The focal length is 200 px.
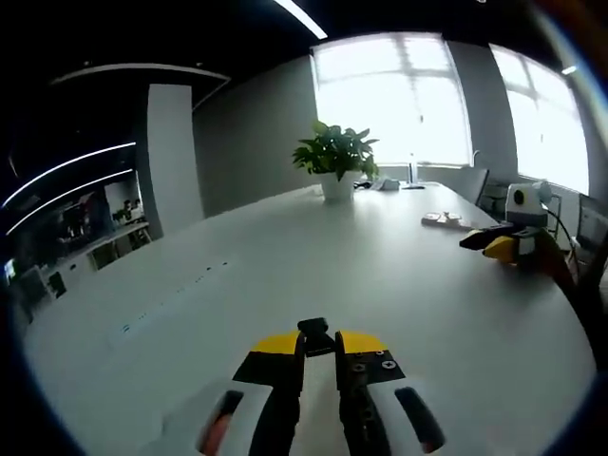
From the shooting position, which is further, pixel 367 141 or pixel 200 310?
pixel 367 141

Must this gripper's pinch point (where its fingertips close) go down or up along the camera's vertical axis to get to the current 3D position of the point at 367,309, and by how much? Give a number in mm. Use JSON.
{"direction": "down", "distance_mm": 27}

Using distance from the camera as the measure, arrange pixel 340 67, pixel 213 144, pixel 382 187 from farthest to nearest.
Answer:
pixel 213 144 → pixel 340 67 → pixel 382 187

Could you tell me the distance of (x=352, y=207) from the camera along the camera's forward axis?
0.698m

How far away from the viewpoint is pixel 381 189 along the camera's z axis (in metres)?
1.076

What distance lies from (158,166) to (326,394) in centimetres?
271.0

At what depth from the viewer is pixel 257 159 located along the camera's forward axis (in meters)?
2.565

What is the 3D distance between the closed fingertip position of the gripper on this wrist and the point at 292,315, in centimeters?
9.8

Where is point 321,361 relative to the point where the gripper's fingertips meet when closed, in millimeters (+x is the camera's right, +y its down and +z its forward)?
(10, 55, 27)

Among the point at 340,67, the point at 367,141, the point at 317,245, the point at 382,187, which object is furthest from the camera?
the point at 340,67

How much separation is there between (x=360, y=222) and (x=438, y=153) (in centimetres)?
190.9

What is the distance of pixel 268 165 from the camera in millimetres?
2541

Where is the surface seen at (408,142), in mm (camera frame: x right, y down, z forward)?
(1029, -1038, 1817)

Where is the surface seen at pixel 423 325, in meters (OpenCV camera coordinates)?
(0.112, 0.087, 0.168)

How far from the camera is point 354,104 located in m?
1.888

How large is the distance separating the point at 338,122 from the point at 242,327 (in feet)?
7.835

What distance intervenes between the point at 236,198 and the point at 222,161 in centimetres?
65.6

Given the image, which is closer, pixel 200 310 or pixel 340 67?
pixel 200 310

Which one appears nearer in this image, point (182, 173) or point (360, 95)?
point (360, 95)

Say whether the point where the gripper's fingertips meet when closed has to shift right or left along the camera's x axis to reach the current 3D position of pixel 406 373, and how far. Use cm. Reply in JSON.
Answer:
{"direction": "right", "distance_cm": 7.8}

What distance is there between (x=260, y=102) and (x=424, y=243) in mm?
2846

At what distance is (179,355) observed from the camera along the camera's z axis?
15.1cm

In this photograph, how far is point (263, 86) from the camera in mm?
2153

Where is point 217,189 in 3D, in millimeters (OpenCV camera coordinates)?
(-1589, -830, 3020)

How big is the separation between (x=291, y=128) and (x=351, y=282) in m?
2.482

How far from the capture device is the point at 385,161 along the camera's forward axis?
2.008 meters

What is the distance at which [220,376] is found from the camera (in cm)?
13.4
